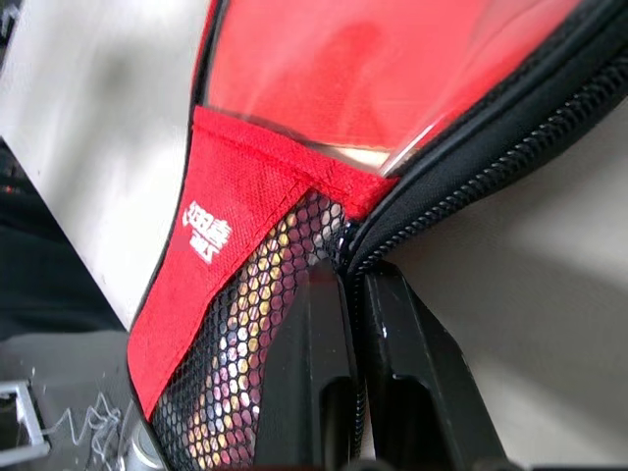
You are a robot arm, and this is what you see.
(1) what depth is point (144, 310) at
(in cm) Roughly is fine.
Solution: 16
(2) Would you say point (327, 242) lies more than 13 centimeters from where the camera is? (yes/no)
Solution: no
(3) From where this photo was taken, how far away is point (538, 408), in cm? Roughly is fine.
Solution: 9
